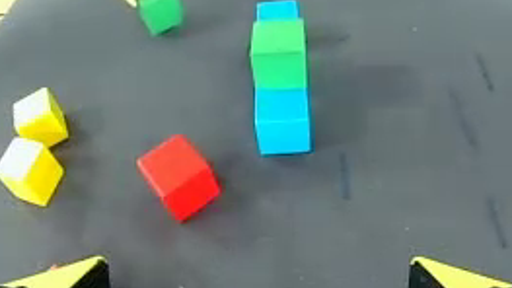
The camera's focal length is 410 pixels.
Set the gripper width for the red cube at column 176, row 172: how wide is it? Tell me briefly.
It's about 3.1 cm across.
